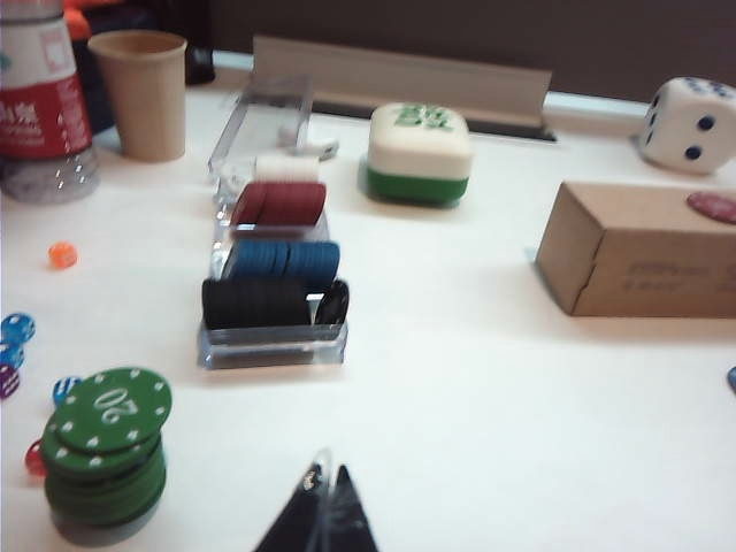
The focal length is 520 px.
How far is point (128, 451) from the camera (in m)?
0.180
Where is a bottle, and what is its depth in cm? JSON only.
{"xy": [40, 104], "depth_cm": 34.5}
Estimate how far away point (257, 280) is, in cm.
28.1
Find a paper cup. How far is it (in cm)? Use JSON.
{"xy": [139, 93], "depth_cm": 41.7}
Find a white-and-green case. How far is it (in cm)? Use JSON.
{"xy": [420, 153], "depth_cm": 41.2}
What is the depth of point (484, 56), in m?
0.669
